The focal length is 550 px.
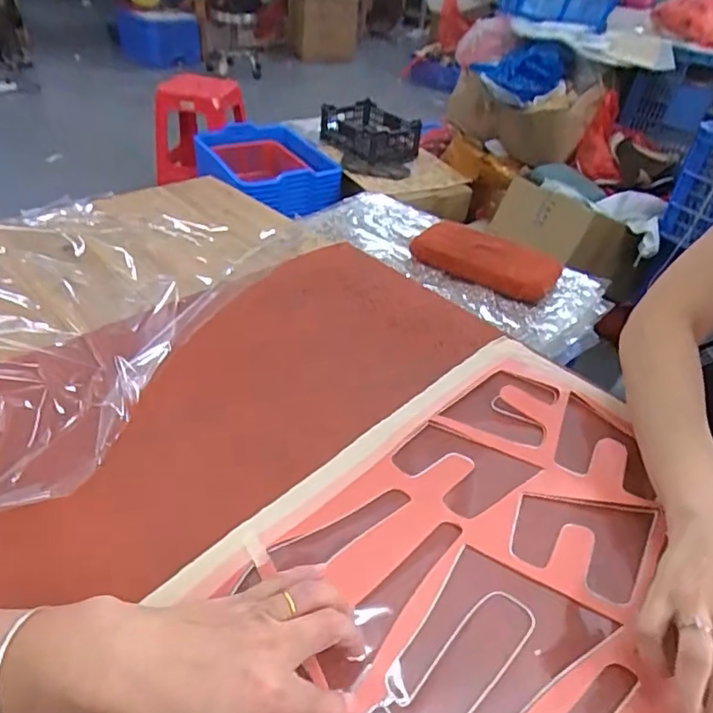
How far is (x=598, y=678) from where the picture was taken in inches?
14.38

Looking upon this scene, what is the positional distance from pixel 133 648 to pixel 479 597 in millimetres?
237

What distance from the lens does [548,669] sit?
0.367 meters

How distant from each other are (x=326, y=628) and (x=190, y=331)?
330 millimetres

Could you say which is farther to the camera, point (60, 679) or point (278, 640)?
point (278, 640)

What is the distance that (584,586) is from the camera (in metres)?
0.416

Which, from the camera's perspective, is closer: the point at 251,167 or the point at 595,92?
the point at 595,92

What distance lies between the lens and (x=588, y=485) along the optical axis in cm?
48.7

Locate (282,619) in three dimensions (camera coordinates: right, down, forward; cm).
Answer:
(-4.2, 15.0, 31.6)

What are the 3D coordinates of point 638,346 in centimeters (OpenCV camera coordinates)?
(29.0, -1.0, 57.0)

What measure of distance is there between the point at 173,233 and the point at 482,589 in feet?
2.140

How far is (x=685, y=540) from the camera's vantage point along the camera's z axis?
15.35 inches

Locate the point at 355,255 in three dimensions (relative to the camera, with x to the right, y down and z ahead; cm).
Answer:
(-0.2, -14.4, 78.6)

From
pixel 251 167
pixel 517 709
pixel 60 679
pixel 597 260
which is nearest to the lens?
pixel 60 679

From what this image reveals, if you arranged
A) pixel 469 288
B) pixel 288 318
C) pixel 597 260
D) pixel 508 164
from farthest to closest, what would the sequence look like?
pixel 508 164
pixel 597 260
pixel 469 288
pixel 288 318

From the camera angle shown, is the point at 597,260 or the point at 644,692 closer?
the point at 644,692

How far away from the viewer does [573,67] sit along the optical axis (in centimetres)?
164.2

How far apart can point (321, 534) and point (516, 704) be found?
0.565 ft

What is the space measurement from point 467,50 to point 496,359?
64.34 inches

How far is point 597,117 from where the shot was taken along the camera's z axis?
5.745 feet

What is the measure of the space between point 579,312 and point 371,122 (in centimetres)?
144.5

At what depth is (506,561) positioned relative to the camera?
424mm

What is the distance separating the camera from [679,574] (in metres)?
0.367
